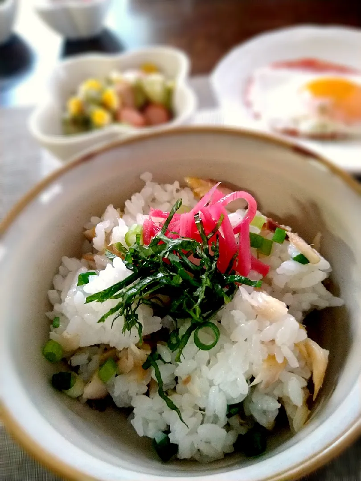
range the chopped green onion at (199, 342) to the white rice at (194, 367) (centimetres):
1.0
depth of the chopped green onion at (199, 342) (centimetres):
19.8
the white rice width (centimetres):
9.2
